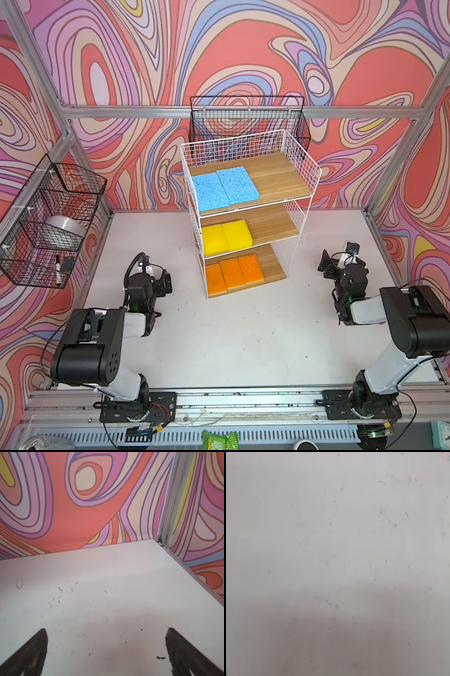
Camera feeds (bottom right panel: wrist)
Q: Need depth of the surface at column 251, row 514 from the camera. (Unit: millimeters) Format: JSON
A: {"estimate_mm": 220}
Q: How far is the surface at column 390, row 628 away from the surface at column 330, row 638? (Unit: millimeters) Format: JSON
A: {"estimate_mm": 34}
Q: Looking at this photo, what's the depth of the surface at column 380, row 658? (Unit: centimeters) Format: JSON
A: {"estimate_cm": 16.3}
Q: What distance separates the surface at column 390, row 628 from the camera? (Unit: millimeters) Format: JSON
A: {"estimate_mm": 170}
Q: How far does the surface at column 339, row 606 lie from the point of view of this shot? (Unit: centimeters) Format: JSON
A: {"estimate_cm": 17.9}
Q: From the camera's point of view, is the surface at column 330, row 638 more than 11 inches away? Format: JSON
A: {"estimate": false}
